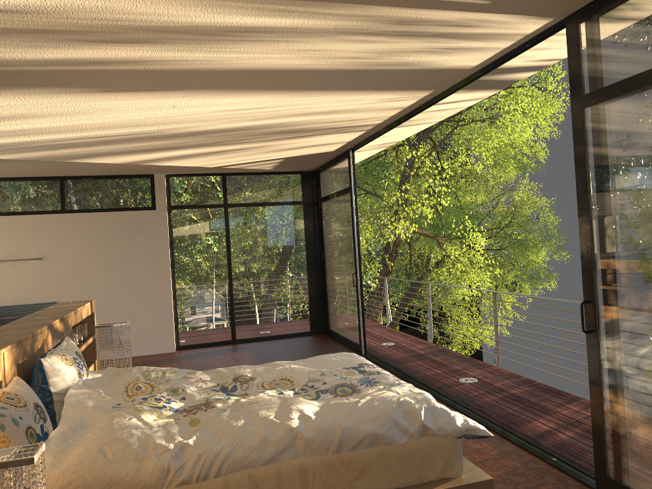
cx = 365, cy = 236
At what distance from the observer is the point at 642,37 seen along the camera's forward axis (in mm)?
2488

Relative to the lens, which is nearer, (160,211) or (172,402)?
(172,402)

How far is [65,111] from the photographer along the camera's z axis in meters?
2.72

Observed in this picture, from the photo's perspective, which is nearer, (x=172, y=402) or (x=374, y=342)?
(x=172, y=402)

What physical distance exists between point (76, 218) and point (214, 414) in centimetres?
589

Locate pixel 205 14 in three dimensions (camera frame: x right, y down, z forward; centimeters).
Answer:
(-55, -76, 193)

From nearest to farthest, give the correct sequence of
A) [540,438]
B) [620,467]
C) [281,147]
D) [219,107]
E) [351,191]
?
[620,467] → [219,107] → [540,438] → [281,147] → [351,191]

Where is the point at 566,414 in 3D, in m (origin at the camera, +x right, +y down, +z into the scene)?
(1.48, 1.31, 4.14)

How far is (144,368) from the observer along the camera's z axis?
3.30m

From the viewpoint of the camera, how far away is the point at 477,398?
4.67 m

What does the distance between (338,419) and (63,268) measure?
6221 millimetres

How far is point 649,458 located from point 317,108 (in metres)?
2.87

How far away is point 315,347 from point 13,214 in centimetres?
429

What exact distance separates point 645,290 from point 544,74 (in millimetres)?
12216

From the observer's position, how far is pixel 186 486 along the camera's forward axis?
2230 millimetres

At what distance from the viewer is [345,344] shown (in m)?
7.47

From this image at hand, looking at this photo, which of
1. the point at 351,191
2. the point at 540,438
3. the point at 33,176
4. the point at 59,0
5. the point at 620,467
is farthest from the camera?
the point at 33,176

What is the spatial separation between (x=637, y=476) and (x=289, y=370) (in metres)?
1.95

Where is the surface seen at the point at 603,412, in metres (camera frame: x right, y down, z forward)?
(1.21, 0.90, 2.86)

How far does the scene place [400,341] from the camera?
749 cm

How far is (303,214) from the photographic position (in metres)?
8.52

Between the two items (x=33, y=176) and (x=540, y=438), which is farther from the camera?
(x=33, y=176)

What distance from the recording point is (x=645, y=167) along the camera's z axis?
2509 millimetres
